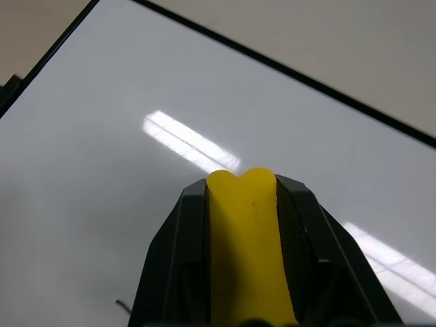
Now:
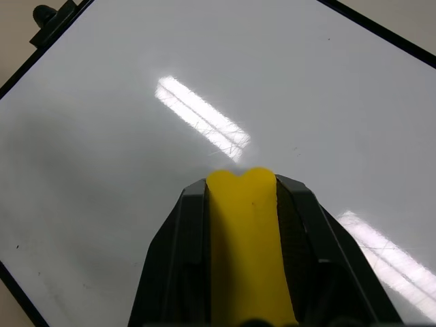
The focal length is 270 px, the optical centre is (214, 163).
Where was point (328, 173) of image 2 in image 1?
hidden
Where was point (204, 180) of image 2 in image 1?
on the gripper
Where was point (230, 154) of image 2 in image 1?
hidden
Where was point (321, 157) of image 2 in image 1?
hidden
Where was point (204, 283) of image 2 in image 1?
on the gripper
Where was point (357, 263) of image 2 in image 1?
on the gripper
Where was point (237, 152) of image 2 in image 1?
hidden
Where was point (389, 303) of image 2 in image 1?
on the gripper
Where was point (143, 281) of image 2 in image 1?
on the gripper
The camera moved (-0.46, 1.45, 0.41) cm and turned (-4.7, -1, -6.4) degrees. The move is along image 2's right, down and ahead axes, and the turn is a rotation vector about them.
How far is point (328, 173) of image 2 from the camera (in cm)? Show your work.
Match in image 1: hidden, so can't triangulate
Estimated depth: about 11.5 cm
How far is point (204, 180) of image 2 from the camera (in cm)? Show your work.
Match in image 1: it moves with the camera, so can't triangulate
Estimated depth: about 10.0 cm
